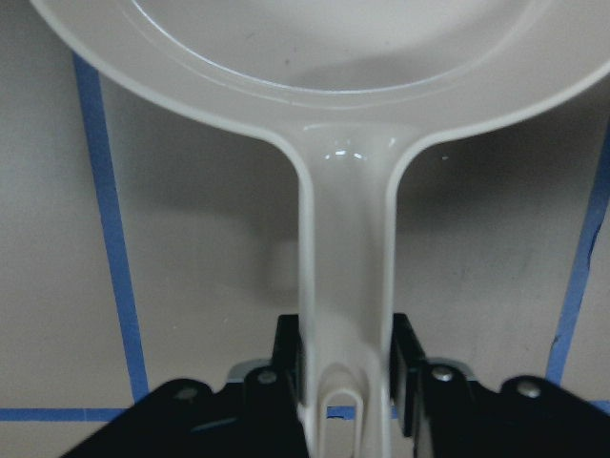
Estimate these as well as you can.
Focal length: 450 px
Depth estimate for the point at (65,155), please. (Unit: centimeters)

around 20.5 cm

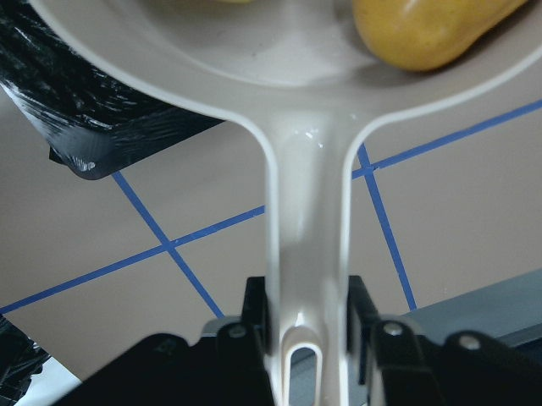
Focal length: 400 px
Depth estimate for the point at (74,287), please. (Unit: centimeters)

around 47.0 cm

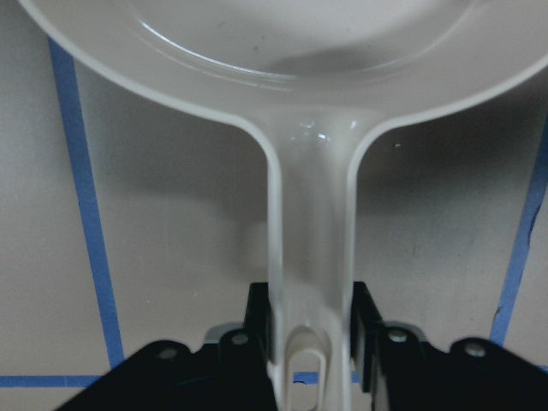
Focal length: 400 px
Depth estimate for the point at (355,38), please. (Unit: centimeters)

around 17.9 cm

